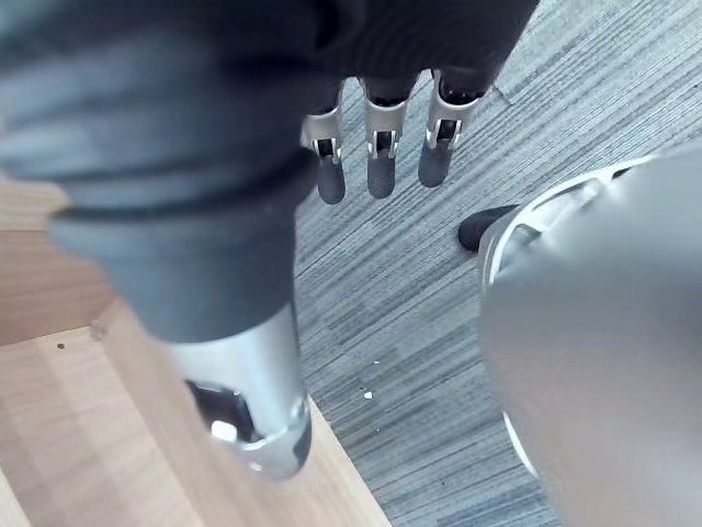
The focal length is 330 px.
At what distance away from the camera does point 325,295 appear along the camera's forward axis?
25.20 inches

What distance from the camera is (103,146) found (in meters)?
0.03

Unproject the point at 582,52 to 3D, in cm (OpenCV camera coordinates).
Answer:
(34.6, -32.1, 46.6)

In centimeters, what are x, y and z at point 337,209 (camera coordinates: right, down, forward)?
(-0.6, -12.5, 61.3)

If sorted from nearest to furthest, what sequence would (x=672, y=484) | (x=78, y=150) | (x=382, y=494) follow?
(x=78, y=150), (x=672, y=484), (x=382, y=494)

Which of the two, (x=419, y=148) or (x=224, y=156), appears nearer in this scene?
(x=224, y=156)

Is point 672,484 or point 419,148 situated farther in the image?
point 419,148

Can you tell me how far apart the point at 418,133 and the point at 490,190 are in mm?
151

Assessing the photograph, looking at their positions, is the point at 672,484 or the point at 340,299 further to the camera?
the point at 340,299

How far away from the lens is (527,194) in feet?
1.67

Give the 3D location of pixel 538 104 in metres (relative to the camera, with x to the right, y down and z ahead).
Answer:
(0.294, -0.256, 0.492)

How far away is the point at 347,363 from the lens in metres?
0.64

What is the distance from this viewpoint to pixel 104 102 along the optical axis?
32 millimetres

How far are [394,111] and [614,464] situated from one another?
17.2cm

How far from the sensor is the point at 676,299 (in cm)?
13.4

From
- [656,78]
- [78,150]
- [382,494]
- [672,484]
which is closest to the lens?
[78,150]

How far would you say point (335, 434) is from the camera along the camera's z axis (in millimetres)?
666

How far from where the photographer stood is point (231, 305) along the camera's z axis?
0.170ft

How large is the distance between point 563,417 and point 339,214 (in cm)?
50.3

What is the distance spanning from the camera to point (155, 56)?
1.22 inches

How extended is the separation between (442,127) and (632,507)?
17.3 centimetres

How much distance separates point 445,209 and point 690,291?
0.44m

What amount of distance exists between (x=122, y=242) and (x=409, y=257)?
55.8cm
